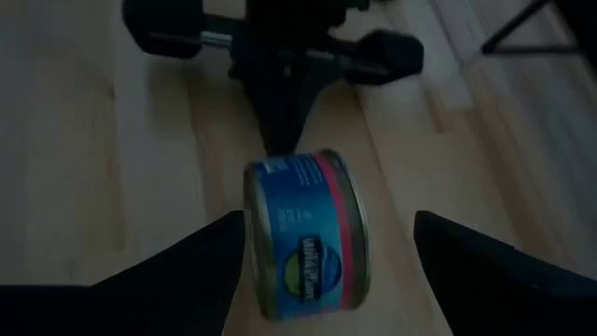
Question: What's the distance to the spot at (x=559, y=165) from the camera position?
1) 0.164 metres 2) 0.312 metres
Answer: 2

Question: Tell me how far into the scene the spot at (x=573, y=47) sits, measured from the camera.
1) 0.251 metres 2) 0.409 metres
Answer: 2

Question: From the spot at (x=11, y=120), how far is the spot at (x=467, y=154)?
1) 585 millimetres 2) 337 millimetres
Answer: 2

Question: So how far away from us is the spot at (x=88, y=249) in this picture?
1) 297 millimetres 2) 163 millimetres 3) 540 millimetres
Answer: 2

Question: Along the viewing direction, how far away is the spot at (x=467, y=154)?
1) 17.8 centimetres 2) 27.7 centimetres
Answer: 2

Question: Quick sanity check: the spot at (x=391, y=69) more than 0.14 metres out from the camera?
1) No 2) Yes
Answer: 2

